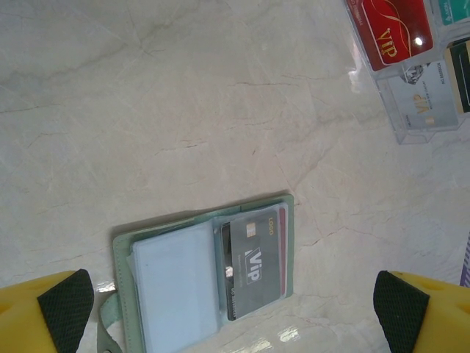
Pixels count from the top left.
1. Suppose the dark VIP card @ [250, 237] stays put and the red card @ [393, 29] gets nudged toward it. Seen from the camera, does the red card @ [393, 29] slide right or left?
left
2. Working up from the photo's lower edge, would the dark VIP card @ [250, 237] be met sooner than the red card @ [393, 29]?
yes
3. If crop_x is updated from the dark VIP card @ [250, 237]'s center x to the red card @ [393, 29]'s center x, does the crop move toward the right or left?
right
